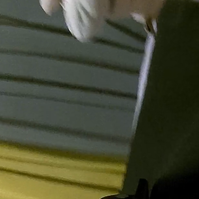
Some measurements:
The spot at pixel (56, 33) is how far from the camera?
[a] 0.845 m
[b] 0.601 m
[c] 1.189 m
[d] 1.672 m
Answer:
[c] 1.189 m
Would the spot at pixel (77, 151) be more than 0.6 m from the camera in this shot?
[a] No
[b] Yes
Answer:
[b] Yes
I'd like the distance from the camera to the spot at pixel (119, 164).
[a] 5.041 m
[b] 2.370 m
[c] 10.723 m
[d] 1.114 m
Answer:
[d] 1.114 m
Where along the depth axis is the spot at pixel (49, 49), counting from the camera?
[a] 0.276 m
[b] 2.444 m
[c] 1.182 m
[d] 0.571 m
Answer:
[c] 1.182 m
